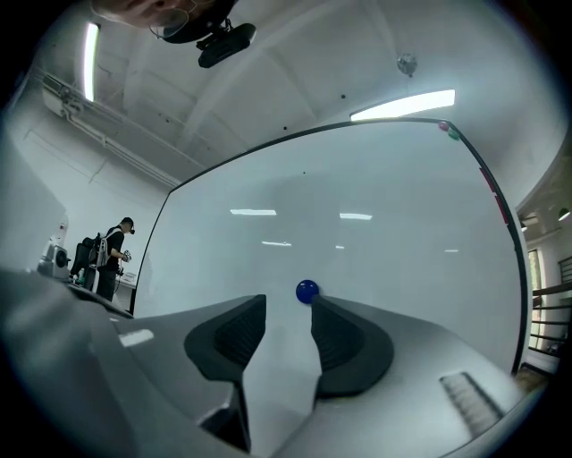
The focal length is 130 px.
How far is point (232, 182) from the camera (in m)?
0.335
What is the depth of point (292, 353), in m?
0.134
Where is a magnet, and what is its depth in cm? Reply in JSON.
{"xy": [307, 291], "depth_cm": 15.6}
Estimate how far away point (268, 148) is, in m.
0.334
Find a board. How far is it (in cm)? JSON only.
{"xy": [357, 241], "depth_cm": 16.2}
